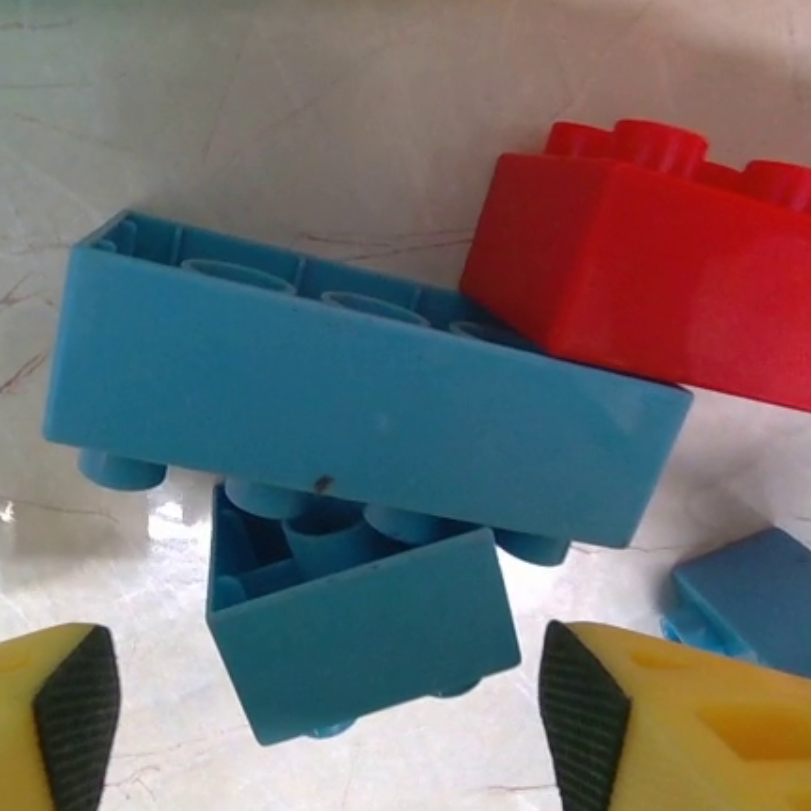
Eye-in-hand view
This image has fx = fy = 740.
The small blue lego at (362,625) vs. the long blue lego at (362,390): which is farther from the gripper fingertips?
the long blue lego
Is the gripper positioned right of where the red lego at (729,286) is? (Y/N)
N
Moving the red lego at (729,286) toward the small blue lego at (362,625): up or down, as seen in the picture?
down
